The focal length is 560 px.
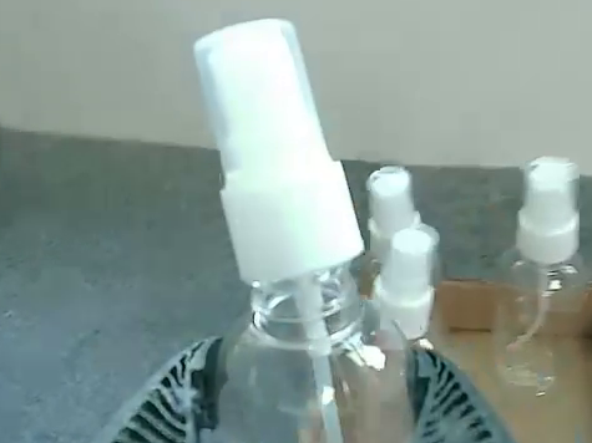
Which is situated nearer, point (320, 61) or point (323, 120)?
point (320, 61)

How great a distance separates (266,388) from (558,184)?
145 mm

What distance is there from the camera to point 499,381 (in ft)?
0.975

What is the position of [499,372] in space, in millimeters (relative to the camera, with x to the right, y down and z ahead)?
(112, 84, 301)

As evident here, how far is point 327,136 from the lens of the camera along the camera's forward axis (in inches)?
18.67

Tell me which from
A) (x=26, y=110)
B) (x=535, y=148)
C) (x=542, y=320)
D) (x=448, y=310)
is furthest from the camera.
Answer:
(x=26, y=110)

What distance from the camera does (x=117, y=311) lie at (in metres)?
0.401

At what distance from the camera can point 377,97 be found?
0.430 meters

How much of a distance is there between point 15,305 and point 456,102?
35.6cm

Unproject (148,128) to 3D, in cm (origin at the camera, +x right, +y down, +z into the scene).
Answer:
(-14.0, -8.9, 55.7)

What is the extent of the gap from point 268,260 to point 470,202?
13.53 inches

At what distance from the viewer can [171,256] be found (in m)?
0.432

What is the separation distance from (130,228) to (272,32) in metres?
0.405

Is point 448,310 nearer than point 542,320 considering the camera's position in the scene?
No

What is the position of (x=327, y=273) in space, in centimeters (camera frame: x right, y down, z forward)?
(0.5, 0.9, 9.6)

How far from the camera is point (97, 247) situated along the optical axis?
0.460m

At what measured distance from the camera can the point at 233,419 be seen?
0.110m

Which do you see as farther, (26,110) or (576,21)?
(26,110)

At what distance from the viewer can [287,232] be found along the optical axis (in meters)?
0.091

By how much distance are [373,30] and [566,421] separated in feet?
0.909

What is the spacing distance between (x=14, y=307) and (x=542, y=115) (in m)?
0.404

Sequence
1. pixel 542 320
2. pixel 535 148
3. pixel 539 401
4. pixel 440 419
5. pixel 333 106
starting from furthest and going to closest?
1. pixel 333 106
2. pixel 535 148
3. pixel 539 401
4. pixel 542 320
5. pixel 440 419

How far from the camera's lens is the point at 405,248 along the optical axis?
0.193m
